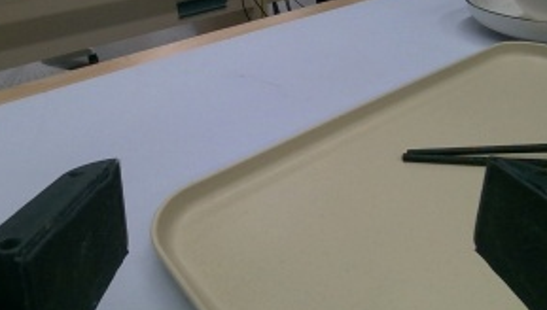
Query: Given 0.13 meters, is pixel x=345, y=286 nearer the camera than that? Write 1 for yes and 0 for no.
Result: 0
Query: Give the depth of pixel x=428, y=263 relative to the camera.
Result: About 0.189 meters
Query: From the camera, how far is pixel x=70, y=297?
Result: About 0.070 meters
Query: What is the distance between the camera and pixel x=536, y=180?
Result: About 0.085 meters
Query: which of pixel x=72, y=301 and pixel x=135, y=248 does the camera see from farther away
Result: Pixel x=135, y=248
